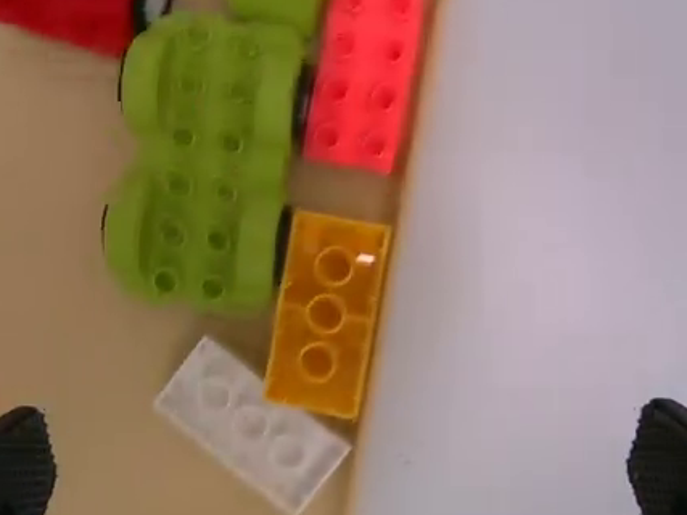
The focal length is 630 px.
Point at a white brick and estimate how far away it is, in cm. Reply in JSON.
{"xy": [250, 422], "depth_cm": 21.8}
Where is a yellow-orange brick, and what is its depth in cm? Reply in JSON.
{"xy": [327, 309], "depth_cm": 20.4}
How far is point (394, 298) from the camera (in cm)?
22.5
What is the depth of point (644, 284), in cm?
21.9
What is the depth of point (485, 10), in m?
0.22
